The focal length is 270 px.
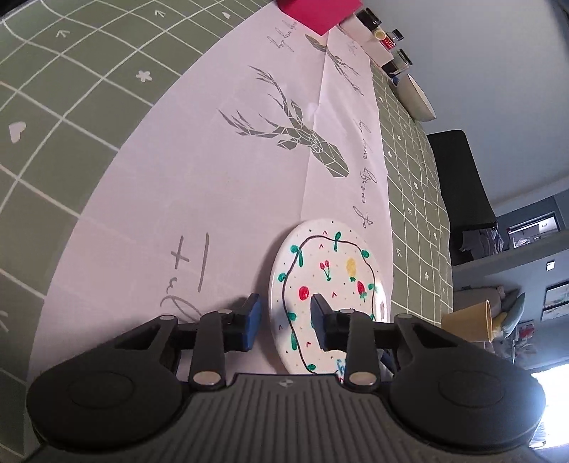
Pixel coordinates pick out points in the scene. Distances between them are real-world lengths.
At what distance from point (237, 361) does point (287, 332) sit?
0.04 meters

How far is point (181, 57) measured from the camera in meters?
0.18

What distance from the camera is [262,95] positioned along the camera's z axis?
0.24 m

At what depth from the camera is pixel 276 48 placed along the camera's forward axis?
287 millimetres

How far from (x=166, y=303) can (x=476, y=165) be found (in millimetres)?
1342

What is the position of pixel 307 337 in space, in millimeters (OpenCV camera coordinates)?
(17, 72, 183)

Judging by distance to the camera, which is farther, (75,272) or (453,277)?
(453,277)

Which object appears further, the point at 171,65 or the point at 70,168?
the point at 171,65

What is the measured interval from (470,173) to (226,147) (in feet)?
2.34

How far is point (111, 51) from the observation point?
0.445 feet

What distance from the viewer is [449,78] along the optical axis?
685mm

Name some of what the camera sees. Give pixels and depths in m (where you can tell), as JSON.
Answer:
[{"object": "fruit-painted plate", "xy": [325, 295]}, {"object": "white deer-print runner", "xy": [213, 171], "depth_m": 0.175}]

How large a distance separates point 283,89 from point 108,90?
0.19m

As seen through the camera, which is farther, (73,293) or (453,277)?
(453,277)

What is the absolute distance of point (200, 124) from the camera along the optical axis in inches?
7.02

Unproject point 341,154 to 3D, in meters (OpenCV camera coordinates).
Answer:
(0.067, -0.098, 0.297)

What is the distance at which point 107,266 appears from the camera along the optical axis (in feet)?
0.38

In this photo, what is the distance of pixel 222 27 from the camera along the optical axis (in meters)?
0.23
